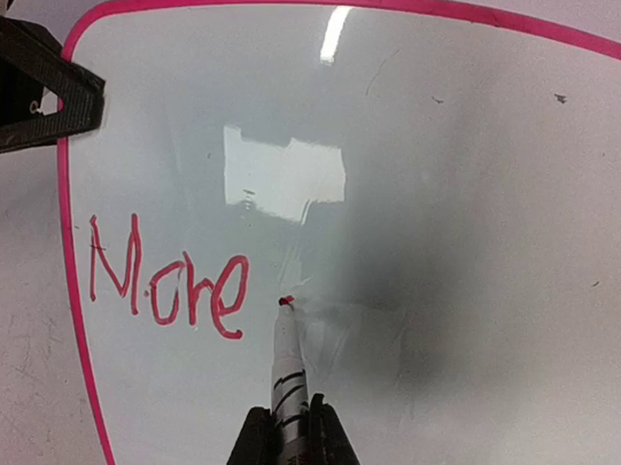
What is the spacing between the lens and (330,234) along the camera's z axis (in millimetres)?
134

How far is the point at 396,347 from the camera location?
14.1cm

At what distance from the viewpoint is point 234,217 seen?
138mm

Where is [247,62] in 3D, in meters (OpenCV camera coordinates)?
(-0.021, -0.056, 0.122)

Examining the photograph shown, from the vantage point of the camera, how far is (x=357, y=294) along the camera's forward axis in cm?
13.8

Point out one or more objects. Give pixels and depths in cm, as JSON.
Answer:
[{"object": "white marker", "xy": [288, 367], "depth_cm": 10.7}, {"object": "board", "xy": [447, 178], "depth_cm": 12.2}]

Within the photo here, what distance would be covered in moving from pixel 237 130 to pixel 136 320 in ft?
0.308

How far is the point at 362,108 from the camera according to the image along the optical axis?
12.1 cm

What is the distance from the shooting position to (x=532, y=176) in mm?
117

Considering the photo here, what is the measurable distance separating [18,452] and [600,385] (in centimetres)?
40.4

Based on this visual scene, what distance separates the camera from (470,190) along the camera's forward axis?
122 mm

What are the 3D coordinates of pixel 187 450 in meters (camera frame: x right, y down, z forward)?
(-0.062, 0.113, 0.176)

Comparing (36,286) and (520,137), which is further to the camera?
(36,286)

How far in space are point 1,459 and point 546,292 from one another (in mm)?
405

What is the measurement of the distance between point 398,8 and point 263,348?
13.2cm

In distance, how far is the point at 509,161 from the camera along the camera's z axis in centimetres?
11.7

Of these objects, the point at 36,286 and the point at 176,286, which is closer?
the point at 176,286

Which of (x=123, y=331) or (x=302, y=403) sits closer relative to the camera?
(x=302, y=403)
